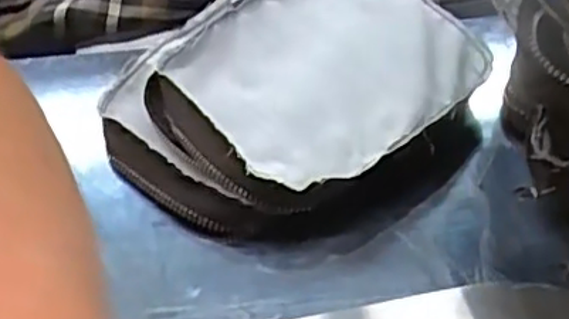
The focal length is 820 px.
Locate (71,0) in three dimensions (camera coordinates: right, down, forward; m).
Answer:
(-0.114, -0.086, 0.437)

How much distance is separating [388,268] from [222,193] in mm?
73

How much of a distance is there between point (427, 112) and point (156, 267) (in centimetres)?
12.9

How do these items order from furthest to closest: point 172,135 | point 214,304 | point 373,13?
point 373,13
point 172,135
point 214,304

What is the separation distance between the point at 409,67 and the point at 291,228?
95 mm

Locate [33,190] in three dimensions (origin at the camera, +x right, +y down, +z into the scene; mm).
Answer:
(-69, 8, 227)

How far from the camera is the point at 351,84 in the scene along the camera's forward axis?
0.37 metres

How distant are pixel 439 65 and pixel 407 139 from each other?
0.163ft

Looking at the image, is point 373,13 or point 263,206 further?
point 373,13

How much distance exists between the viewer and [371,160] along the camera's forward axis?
33.2cm

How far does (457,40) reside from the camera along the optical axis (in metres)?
0.38

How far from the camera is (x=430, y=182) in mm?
355

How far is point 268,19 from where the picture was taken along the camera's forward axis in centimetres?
39.6

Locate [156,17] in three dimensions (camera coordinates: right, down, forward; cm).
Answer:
(-6.9, -7.7, 43.8)

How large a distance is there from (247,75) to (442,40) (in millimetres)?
93

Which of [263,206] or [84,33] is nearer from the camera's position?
[263,206]

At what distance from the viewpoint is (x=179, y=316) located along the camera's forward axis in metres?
0.31

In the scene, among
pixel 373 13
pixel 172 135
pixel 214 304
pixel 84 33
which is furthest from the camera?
pixel 84 33

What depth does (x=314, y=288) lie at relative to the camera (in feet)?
1.05

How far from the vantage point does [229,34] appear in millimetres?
388

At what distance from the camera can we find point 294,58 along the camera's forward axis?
15.05 inches

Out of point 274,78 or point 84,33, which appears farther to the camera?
point 84,33

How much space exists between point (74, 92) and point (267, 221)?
139 mm
